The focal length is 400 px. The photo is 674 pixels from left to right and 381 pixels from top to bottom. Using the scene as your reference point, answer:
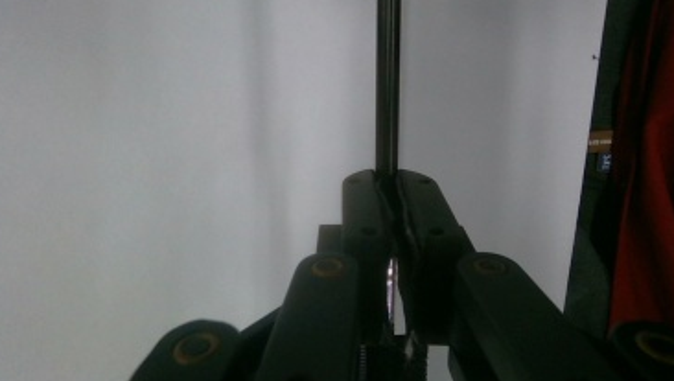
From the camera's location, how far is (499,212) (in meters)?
0.162

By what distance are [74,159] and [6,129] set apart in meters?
0.025

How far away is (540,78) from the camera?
16.0 centimetres

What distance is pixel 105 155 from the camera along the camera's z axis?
0.148m

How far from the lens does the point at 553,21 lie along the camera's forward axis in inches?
6.27

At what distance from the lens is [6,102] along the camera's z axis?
0.144 m

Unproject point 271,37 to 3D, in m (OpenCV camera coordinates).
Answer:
(-0.025, -0.058, 0.151)

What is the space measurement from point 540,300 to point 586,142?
5.16 inches

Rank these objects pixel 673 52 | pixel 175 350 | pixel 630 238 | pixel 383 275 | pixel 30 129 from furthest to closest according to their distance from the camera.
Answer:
pixel 630 238
pixel 673 52
pixel 30 129
pixel 383 275
pixel 175 350

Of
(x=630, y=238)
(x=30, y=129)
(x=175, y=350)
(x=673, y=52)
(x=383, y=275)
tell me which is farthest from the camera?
(x=630, y=238)

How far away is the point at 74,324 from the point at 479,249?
158mm

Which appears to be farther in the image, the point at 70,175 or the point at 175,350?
the point at 70,175

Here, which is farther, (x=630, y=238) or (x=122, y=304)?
(x=630, y=238)

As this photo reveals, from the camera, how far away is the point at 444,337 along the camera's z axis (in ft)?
0.261

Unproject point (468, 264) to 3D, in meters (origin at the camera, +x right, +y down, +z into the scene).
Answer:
(0.024, 0.013, 0.072)

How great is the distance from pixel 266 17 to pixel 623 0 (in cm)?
21.5

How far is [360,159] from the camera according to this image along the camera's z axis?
0.156 metres

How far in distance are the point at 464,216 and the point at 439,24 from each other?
7.7 centimetres

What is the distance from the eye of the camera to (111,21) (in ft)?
0.477

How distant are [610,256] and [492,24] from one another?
0.536 feet

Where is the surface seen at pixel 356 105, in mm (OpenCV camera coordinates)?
(8, -33, 155)

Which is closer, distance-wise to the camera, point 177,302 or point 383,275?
point 383,275

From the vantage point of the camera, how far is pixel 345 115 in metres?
0.155
